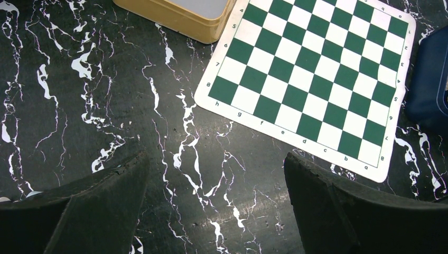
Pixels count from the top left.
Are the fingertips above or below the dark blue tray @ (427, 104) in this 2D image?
below
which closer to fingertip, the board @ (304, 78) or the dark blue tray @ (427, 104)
the board
